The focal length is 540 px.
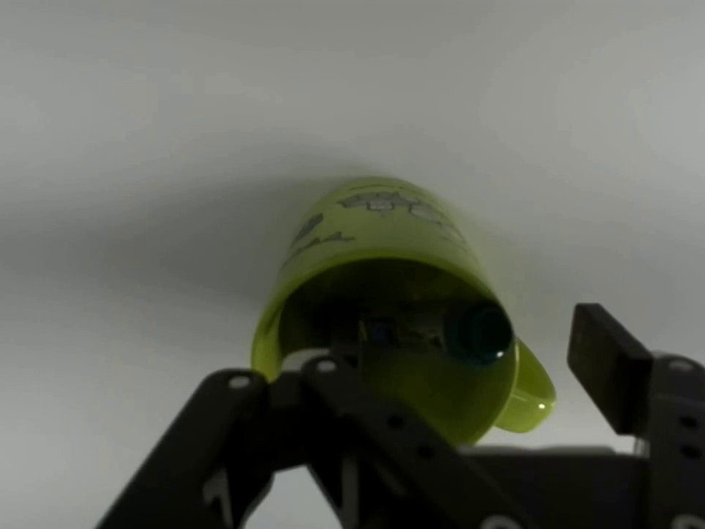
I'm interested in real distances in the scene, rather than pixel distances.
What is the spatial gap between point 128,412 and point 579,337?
0.792 ft

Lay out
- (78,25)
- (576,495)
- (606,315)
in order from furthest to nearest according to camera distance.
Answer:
(78,25) → (606,315) → (576,495)

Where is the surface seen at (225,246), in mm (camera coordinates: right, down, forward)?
(-60, -9, 258)

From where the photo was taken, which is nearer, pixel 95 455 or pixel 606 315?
pixel 606 315

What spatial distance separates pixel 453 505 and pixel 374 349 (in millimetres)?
128

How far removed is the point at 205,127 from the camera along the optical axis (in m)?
0.237

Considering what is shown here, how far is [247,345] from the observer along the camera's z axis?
10.99 inches

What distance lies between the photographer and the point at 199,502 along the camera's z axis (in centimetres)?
8.3

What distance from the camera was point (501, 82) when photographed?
0.226 m

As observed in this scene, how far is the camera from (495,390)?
0.176 metres

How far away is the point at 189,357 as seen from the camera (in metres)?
0.282

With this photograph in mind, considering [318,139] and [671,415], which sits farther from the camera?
[318,139]

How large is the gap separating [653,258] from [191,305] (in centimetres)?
22.7

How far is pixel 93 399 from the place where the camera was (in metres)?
0.294

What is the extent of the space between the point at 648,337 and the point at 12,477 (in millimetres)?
360

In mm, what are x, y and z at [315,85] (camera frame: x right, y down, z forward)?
(-16, -76, 229)

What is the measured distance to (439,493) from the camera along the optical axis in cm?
7.5

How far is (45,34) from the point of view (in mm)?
223

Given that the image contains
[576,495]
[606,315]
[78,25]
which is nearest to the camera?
[576,495]

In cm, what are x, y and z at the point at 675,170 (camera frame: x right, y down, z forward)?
(14.6, -4.2, 23.9)

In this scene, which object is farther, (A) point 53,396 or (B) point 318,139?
(A) point 53,396

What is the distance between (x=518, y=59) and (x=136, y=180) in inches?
6.88

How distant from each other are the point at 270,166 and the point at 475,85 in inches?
3.76
